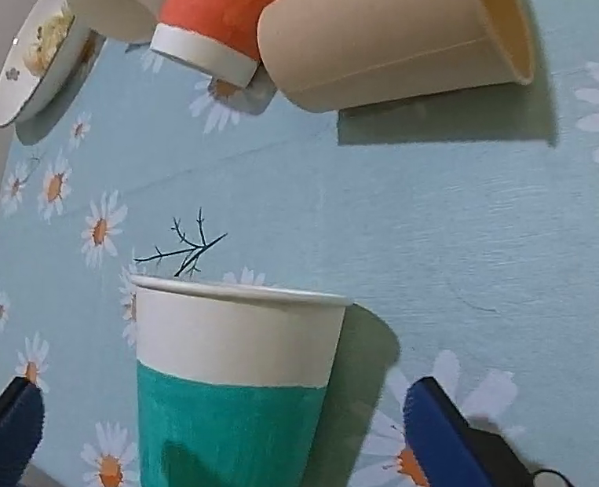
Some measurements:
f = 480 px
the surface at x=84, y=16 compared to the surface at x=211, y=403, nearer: the surface at x=211, y=403
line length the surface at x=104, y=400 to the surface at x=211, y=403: 16cm
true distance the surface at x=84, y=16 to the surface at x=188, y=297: 28cm
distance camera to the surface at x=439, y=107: 18cm
